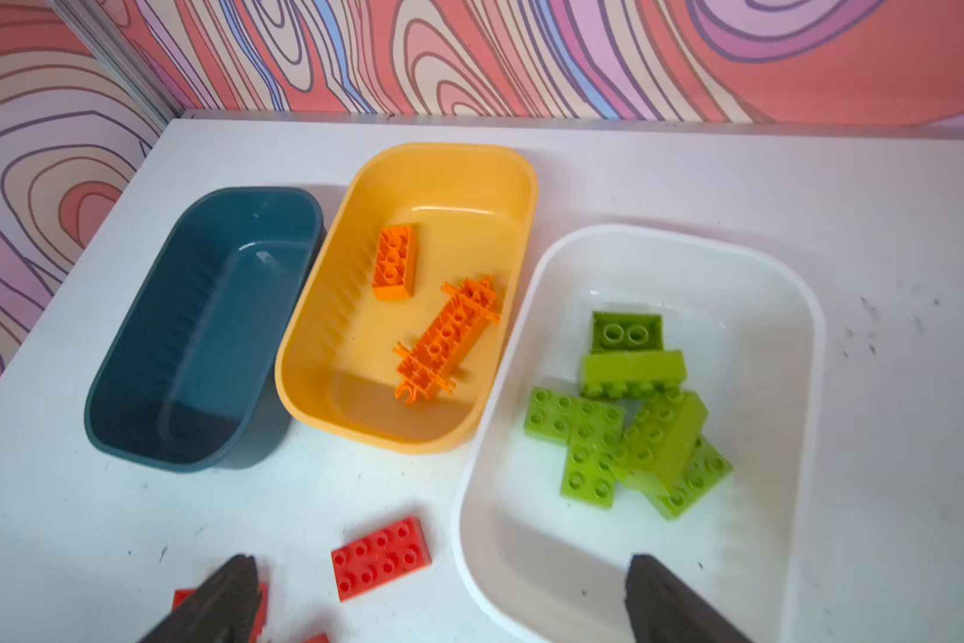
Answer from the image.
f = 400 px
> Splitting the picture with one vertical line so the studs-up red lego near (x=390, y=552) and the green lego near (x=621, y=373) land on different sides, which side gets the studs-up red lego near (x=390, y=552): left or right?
left
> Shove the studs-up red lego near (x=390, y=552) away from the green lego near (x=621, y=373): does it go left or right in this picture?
left
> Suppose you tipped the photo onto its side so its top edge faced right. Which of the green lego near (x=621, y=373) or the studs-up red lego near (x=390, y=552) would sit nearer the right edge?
the green lego
